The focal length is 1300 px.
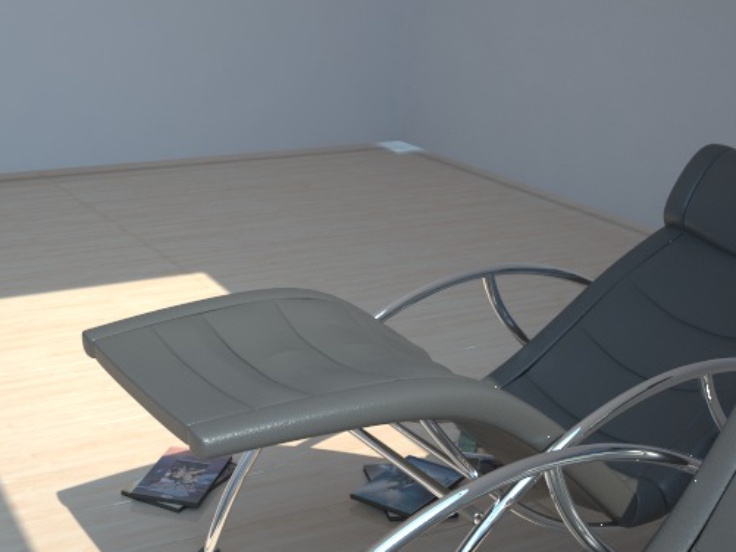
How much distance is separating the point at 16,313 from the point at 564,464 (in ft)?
9.99

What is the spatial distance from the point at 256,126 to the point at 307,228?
1.55m

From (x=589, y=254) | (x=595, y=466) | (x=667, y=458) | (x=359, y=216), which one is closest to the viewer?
(x=667, y=458)

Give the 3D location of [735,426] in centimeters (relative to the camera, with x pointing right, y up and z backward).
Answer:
(68, -28, -249)

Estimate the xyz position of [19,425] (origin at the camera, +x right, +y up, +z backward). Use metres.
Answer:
(-1.06, -0.45, -3.96)

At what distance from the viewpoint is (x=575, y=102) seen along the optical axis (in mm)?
6754

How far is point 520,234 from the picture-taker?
6341 mm

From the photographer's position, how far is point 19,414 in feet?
13.2

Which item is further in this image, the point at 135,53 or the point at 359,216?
the point at 135,53

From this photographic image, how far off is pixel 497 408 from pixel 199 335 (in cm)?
65

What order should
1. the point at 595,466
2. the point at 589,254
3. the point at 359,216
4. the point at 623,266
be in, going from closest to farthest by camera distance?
1. the point at 595,466
2. the point at 623,266
3. the point at 589,254
4. the point at 359,216

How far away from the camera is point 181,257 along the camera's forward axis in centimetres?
570

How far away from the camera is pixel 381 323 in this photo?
310cm

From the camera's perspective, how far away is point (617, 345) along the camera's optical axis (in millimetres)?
3425

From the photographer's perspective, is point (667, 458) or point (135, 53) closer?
point (667, 458)

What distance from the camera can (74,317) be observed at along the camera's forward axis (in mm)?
4894

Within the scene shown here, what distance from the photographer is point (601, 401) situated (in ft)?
10.8

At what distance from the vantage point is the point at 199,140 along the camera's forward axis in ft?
24.4

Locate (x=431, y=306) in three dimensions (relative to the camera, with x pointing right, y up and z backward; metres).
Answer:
(0.25, -0.12, -5.23)

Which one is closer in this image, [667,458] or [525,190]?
[667,458]

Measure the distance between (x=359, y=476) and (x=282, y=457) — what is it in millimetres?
244

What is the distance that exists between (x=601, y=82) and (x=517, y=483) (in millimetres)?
4253

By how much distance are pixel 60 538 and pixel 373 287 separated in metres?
2.33
